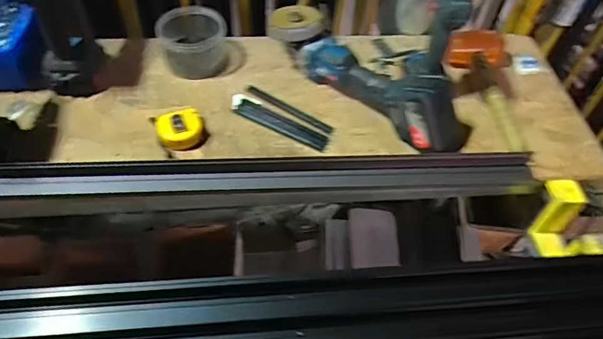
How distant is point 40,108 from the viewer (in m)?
0.770

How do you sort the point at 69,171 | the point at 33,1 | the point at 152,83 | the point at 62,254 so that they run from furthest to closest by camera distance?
the point at 62,254 → the point at 152,83 → the point at 69,171 → the point at 33,1

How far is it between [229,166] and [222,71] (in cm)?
20.6

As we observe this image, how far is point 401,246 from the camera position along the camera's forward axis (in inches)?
43.66

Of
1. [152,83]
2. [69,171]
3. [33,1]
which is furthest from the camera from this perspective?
[152,83]

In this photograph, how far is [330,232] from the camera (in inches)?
43.21

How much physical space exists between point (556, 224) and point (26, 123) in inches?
34.75

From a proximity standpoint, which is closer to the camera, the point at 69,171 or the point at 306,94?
the point at 69,171

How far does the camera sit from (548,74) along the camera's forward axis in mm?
904

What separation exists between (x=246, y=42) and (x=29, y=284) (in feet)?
2.584

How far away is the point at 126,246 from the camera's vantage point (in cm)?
116.5

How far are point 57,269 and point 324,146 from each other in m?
0.776

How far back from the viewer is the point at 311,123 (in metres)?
0.789

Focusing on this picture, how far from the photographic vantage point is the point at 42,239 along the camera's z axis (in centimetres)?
110.0

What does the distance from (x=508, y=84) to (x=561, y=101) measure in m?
0.098

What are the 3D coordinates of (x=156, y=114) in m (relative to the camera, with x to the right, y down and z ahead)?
(-0.236, -0.089, 0.756)

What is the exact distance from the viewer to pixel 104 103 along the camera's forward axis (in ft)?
2.533

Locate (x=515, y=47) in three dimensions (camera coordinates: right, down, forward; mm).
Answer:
(443, -253, 961)

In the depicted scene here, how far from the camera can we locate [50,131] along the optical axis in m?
0.752

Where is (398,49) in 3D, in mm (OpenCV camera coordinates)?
(217, -268, 1037)

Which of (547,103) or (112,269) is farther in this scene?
(112,269)

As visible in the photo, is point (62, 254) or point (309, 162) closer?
point (309, 162)

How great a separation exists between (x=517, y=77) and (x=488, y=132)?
186 millimetres
